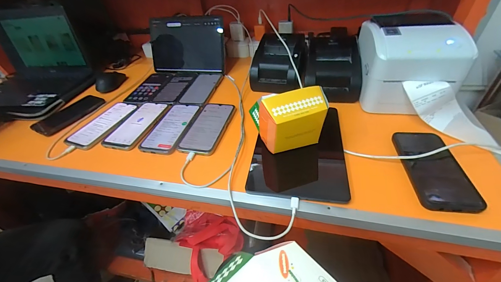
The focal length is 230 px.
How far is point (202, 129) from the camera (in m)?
0.521
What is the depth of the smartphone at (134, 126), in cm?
56.6
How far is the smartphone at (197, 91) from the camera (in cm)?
65.7
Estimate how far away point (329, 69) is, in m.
0.535
